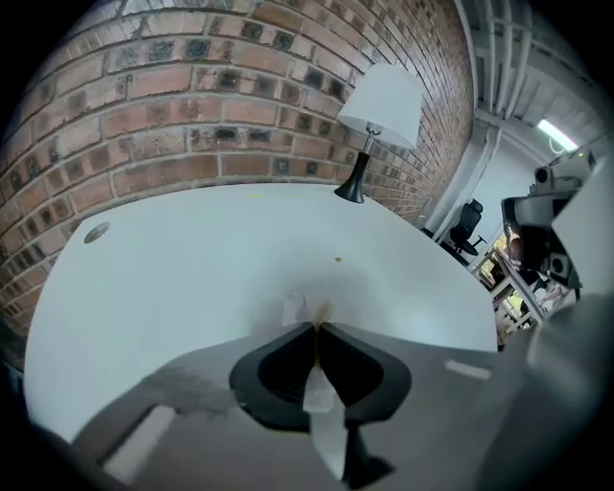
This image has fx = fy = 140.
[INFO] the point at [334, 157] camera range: 16.7 inches
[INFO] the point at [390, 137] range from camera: 11.2 inches
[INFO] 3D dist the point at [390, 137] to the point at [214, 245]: 17.3 inches
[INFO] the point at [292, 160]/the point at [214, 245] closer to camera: the point at [214, 245]
